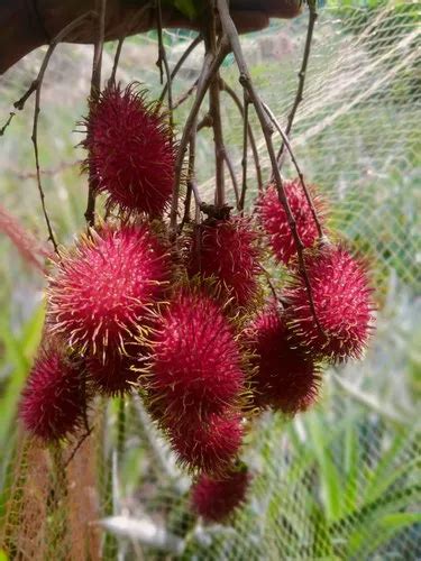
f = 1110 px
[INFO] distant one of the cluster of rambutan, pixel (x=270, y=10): pixel (x=270, y=10)
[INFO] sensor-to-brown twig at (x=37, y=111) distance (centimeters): 54
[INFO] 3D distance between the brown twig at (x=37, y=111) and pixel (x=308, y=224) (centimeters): 14
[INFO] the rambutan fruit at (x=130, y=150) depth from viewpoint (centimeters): 49
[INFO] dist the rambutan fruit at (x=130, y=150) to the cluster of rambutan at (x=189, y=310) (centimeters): 8
